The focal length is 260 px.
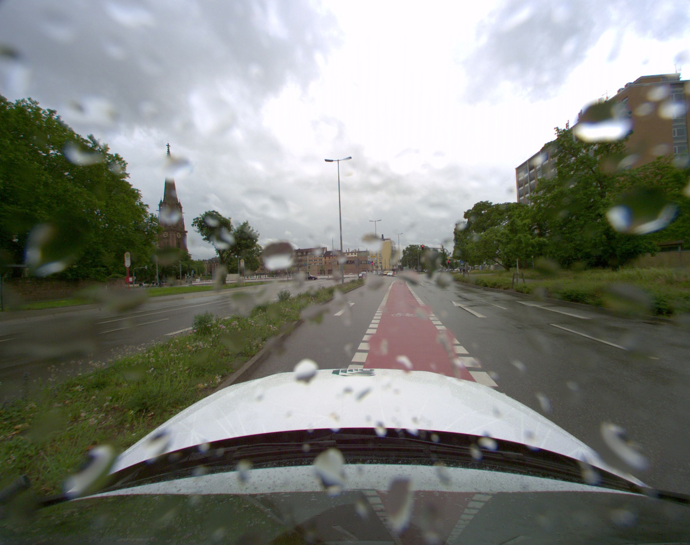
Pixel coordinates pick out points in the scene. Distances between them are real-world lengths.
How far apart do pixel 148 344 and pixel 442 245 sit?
2121 inches

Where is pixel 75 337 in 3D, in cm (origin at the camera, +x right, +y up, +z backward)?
(-831, -199, -783)

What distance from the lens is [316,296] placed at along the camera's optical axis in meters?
13.8

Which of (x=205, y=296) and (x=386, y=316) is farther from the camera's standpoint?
(x=205, y=296)

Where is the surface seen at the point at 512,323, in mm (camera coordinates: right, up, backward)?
(4685, -1494, -7432)

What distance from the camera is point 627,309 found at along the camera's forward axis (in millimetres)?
8582

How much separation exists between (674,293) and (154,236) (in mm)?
53853

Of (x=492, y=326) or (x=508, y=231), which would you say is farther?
(x=508, y=231)

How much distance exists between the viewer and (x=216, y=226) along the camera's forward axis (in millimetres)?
37723

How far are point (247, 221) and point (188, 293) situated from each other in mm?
17205

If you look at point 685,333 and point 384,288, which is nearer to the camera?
point 685,333

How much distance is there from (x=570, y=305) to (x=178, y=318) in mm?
16344

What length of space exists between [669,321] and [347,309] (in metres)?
9.65

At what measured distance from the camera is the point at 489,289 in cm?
2031

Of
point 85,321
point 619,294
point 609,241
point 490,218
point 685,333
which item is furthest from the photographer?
point 490,218

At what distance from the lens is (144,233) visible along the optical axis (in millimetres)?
41743

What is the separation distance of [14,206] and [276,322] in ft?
86.1

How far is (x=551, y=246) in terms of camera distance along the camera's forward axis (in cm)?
2627

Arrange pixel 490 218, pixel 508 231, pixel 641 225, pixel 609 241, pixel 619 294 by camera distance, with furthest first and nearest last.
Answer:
pixel 490 218, pixel 609 241, pixel 641 225, pixel 508 231, pixel 619 294

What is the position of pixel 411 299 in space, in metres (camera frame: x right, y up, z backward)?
(3.31, -1.52, -13.84)

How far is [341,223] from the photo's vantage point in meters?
24.6

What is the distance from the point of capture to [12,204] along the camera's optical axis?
19.7m

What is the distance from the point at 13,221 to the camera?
2153 cm
